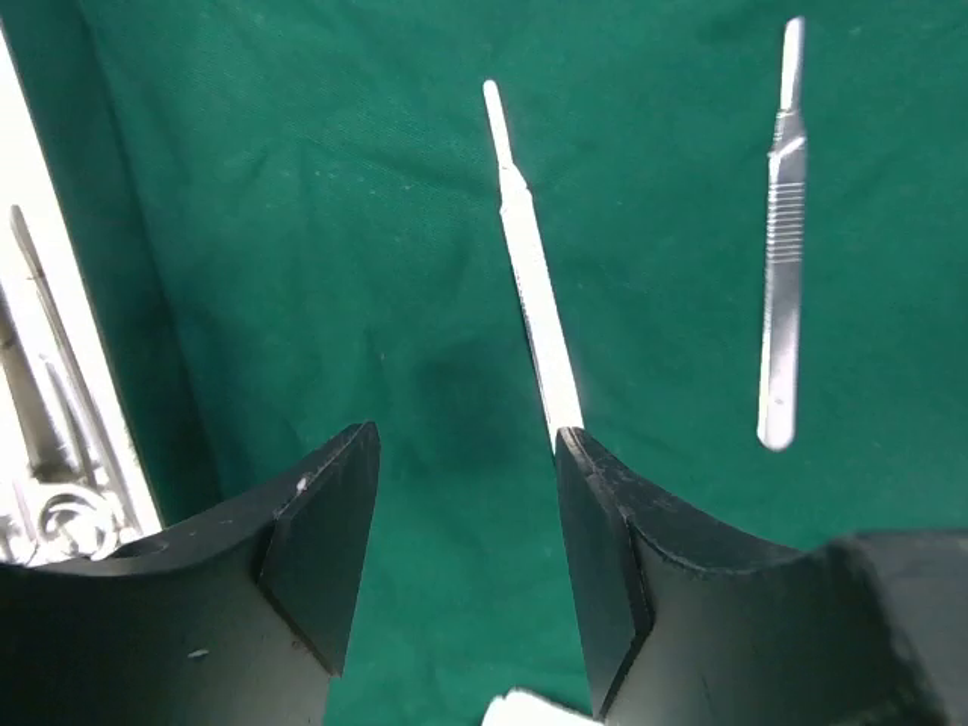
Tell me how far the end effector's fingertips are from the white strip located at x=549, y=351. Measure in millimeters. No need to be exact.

46

